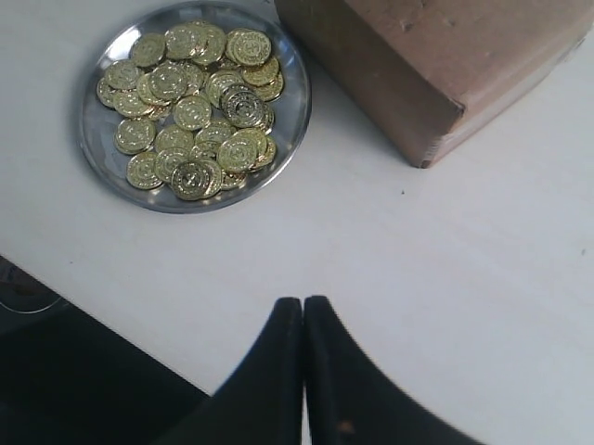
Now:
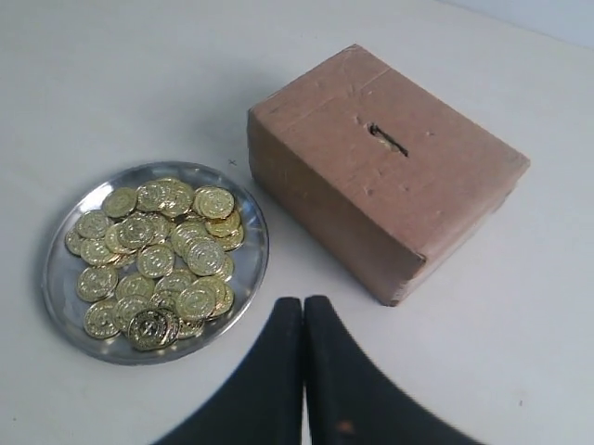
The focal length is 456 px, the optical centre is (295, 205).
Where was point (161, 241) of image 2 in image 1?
[196, 92]
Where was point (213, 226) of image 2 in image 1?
[249, 74]
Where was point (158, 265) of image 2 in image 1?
[195, 117]
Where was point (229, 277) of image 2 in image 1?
[270, 129]
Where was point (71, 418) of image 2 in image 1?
[125, 262]
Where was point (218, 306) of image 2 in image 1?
[260, 158]
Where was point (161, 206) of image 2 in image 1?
[192, 53]
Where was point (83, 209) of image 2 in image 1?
[111, 56]
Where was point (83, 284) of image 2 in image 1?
[120, 136]
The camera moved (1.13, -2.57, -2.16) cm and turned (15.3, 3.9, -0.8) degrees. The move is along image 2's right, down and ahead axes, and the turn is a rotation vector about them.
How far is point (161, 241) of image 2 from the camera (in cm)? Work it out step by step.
Same point in image 1: (196, 92)
Lens distortion: small
Corrected for the turn = (196, 92) rotated by (-15.3, -3.9, 0.8) degrees = (167, 214)
Parallax in y = 214 - 241 = -27 px
Pixels from centre = 214 - 205 = 9 px
Depth = (focal length * move down - pixels from centre * move ahead) / parallax = (456 * (-2.57) - 9 * (-2.16)) / (-27) = (-1171.92 - (-19.44)) / (-27) = -1152.48 / (-27) = 42.7 cm
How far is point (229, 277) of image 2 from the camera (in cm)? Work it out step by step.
Same point in image 1: (270, 129)
Lens distortion: small
Corrected for the turn = (270, 129) rotated by (-15.3, -3.9, 0.8) degrees = (239, 251)
Parallax in y = 251 - 277 = -26 px
Pixels from centre = 251 - 205 = 46 px
Depth = (focal length * move down - pixels from centre * move ahead) / parallax = (456 * (-2.57) - 46 * (-2.16)) / (-26) = (-1171.92 - (-99.36)) / (-26) = -1072.56 / (-26) = 41.3 cm
